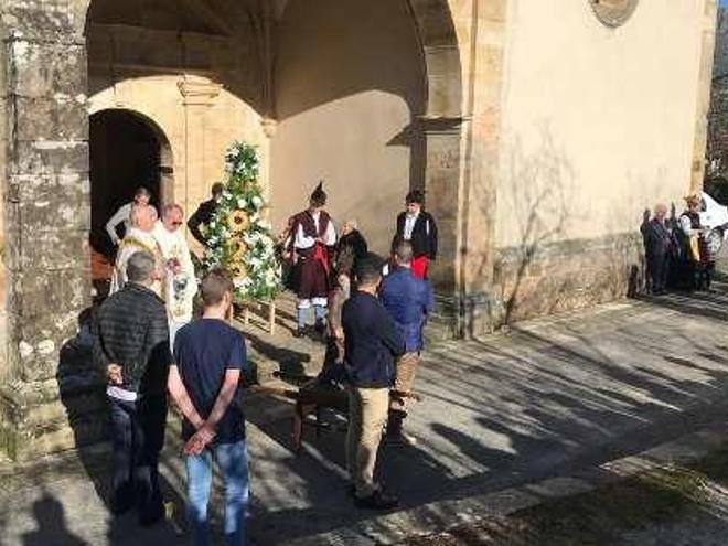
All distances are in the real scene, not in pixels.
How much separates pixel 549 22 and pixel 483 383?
4.75 metres

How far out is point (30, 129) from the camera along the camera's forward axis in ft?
19.5

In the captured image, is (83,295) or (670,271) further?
(670,271)

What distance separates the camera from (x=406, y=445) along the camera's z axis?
22.0 ft

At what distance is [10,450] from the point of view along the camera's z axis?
612 centimetres

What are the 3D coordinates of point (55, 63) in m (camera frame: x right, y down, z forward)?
(-2.15, -1.46, 5.98)

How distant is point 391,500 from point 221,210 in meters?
4.76

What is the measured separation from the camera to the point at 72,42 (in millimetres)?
6038

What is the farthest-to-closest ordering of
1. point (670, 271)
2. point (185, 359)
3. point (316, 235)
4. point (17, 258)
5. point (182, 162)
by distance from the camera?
point (670, 271)
point (182, 162)
point (316, 235)
point (17, 258)
point (185, 359)

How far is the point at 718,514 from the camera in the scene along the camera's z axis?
205 inches

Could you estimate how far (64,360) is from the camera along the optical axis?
6.29 metres

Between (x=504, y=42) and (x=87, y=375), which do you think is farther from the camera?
(x=504, y=42)

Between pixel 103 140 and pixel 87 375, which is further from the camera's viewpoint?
pixel 103 140

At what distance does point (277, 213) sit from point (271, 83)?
5.92 ft

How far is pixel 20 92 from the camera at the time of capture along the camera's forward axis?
585 cm

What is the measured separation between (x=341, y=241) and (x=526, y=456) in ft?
10.9

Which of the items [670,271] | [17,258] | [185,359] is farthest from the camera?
[670,271]

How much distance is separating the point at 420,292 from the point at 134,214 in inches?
85.7

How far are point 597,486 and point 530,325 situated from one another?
5575 mm

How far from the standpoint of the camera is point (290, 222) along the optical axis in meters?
9.72

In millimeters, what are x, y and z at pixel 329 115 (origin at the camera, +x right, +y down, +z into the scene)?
(-451, -2044, 11272)

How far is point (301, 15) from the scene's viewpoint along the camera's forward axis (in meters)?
11.4

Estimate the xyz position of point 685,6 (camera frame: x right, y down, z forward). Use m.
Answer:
(4.73, -3.93, 13.04)
